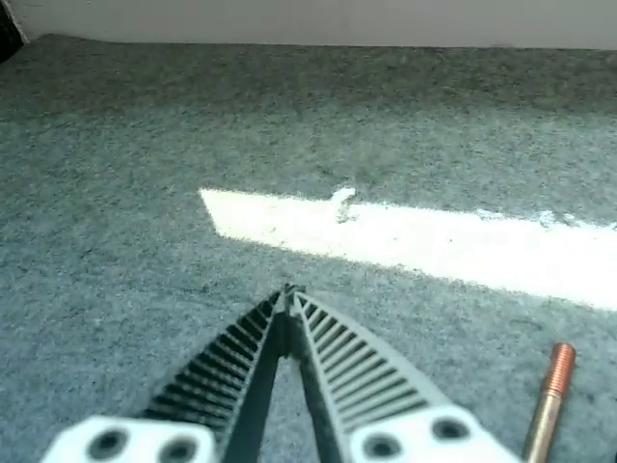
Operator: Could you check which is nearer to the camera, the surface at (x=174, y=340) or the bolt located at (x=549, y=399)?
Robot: The bolt located at (x=549, y=399)
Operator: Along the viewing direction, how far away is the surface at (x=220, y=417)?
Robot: 3.2 inches
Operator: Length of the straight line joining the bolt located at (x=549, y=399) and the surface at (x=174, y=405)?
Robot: 6.4 inches
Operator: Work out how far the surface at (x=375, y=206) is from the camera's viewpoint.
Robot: 10.8 inches
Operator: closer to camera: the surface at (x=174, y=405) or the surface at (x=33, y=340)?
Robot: The surface at (x=174, y=405)
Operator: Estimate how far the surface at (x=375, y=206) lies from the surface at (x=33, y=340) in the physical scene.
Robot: 8.2 inches
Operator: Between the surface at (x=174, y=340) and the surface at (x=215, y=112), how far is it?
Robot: 8.2 inches
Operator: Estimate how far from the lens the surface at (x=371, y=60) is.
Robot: 15.5 inches
